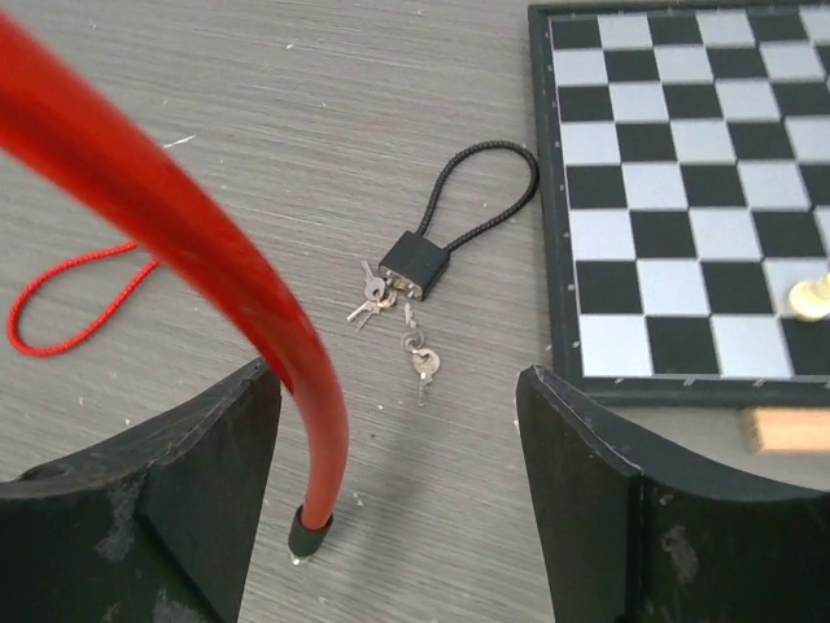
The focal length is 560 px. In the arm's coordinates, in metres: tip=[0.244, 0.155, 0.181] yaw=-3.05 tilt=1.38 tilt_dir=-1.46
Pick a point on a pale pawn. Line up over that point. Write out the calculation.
Pale pawn: pixel (815, 293)
Where the gripper would land: (432, 495)
Offset right in the image ≈ 0.209 m
Offset up in the image ≈ 0.094 m
Image right, in the arm's axes = (cos(yaw), sin(yaw)) = (cos(-3.05), sin(-3.05)) = (-0.996, -0.091)
Image up, in the arm's axes = (-sin(yaw), cos(yaw)) = (0.091, -0.996)
Move = offset right × image right + offset up × image up = 0.209 × (-0.996, -0.091) + 0.094 × (0.091, -0.996) = (-0.200, -0.113) m
Target = tip + move = (0.244, 0.155) + (-0.200, -0.113) = (0.044, 0.042) m
Length of the move = √((-0.200)² + (-0.113)²) = 0.230 m
Lined up already (within 0.02 m)? 0.230 ≥ 0.02, so no
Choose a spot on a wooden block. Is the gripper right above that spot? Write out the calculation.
Wooden block: pixel (822, 430)
Where the gripper would land: (432, 495)
Offset right in the image ≈ 0.200 m
Offset up in the image ≈ 0.027 m
Image right, in the arm's axes = (cos(yaw), sin(yaw)) = (cos(-3.05), sin(-3.05)) = (-0.996, -0.091)
Image up, in the arm's axes = (-sin(yaw), cos(yaw)) = (0.091, -0.996)
Move = offset right × image right + offset up × image up = 0.200 × (-0.996, -0.091) + 0.027 × (0.091, -0.996) = (-0.197, -0.045) m
Target = tip + move = (0.244, 0.155) + (-0.197, -0.045) = (0.047, 0.110) m
Length of the move = √((-0.197)² + (-0.045)²) = 0.202 m
Lined up (within 0.02 m)? 0.202 ≥ 0.02, so no
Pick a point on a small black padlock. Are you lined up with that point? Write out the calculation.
Small black padlock: pixel (415, 265)
Where the gripper would land: (432, 495)
Offset right in the image ≈ -0.006 m
Offset up in the image ≈ 0.130 m
Image right, in the arm's axes = (cos(yaw), sin(yaw)) = (cos(-3.05), sin(-3.05)) = (-0.996, -0.091)
Image up, in the arm's axes = (-sin(yaw), cos(yaw)) = (0.091, -0.996)
Move = offset right × image right + offset up × image up = -0.006 × (-0.996, -0.091) + 0.130 × (0.091, -0.996) = (0.018, -0.129) m
Target = tip + move = (0.244, 0.155) + (0.018, -0.129) = (0.262, 0.026) m
Length of the move = √(0.018² + (-0.129)²) = 0.130 m
Lined up (within 0.02 m)? 0.130 ≥ 0.02, so no
